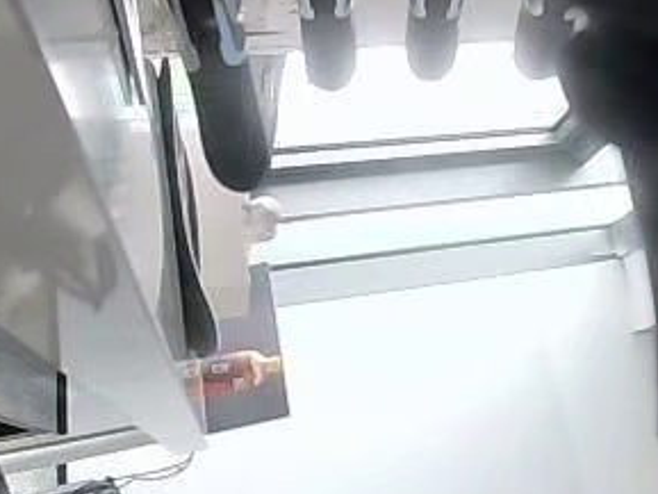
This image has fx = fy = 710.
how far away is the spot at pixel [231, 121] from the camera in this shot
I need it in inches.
Around 6.0 inches
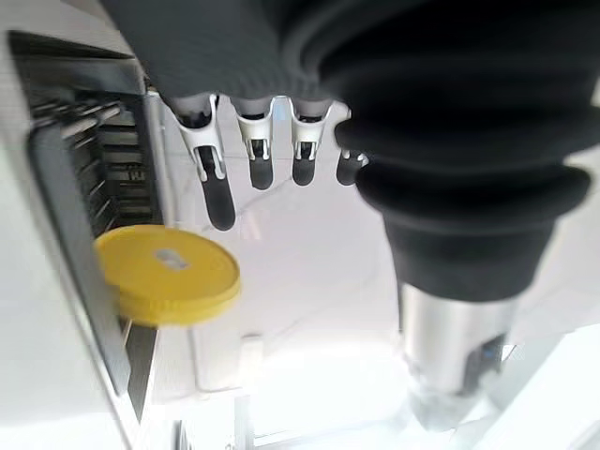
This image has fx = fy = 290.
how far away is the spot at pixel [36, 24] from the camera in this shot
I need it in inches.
Around 5.1 inches
